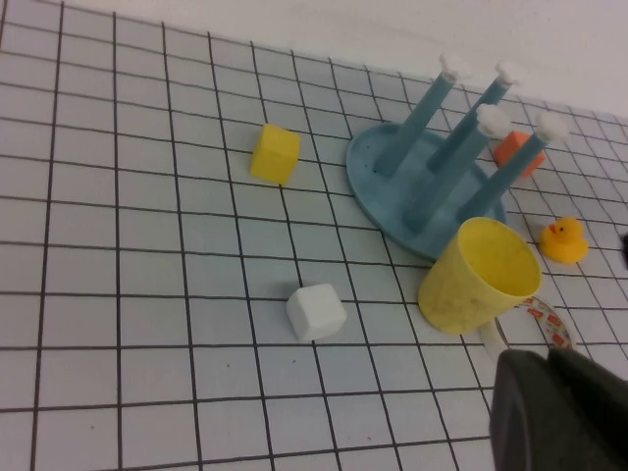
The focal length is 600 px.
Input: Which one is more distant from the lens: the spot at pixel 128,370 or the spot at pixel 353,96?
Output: It's the spot at pixel 353,96.
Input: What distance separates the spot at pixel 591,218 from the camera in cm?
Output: Looks like 78.4 cm.
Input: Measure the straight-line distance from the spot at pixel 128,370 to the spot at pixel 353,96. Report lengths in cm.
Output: They're about 47.2 cm apart.
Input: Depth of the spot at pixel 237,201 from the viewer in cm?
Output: I'd say 57.3 cm.
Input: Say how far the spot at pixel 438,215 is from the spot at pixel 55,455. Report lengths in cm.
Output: They're about 44.9 cm apart.
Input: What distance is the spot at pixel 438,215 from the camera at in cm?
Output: Depth: 66.8 cm.
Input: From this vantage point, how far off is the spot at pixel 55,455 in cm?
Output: Somewhere near 37.7 cm.
